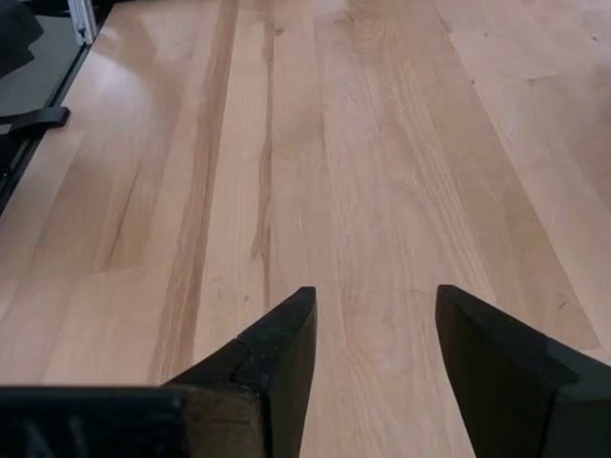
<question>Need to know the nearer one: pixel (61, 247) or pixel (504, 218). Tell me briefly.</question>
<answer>Pixel (504, 218) is nearer the lens.</answer>
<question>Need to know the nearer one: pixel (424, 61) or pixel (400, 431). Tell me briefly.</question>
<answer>Pixel (400, 431) is nearer the lens.</answer>
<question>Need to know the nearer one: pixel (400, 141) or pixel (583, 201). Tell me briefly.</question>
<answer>Pixel (583, 201) is nearer the lens.</answer>
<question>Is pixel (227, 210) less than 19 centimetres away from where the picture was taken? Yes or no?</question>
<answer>No.</answer>
